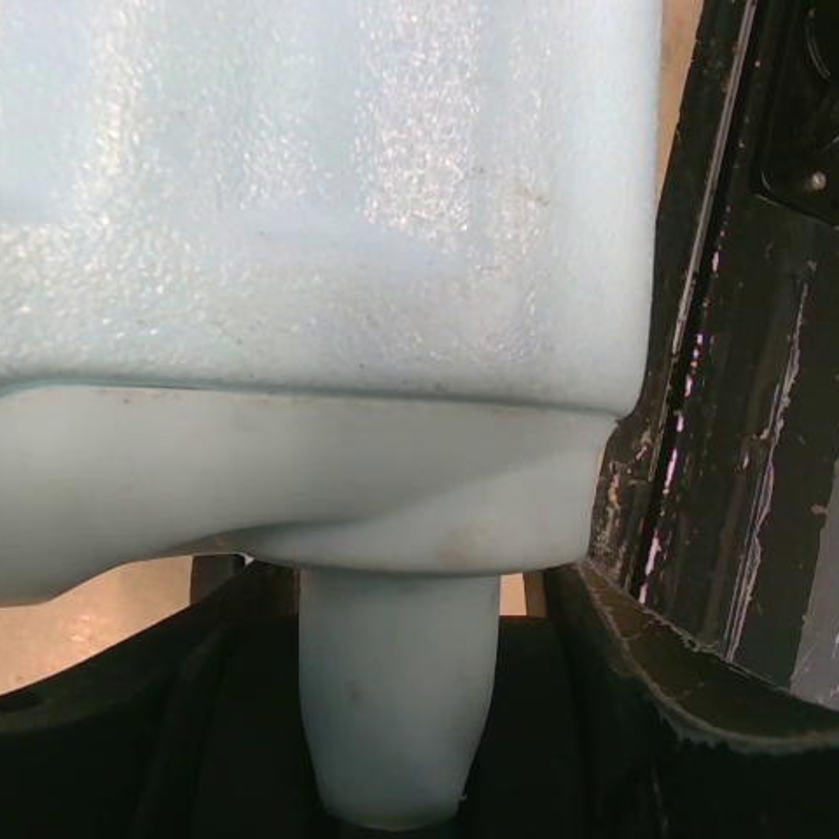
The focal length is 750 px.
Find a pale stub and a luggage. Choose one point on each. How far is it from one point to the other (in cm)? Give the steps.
Pale stub: pixel (397, 698), depth ≈ 8.7 cm
Luggage: pixel (236, 175), depth ≈ 6.8 cm
Gap in the image plane ≈ 5.6 cm
Depth gap = 8.7 − 6.8 = 1.9 cm
Straight-line distance = √(gap in the image plane² + depth gap²) = √(5.6² + 1.9²) = 5.9 cm
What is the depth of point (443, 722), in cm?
8.9
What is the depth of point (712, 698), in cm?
7.3
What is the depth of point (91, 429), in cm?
6.8
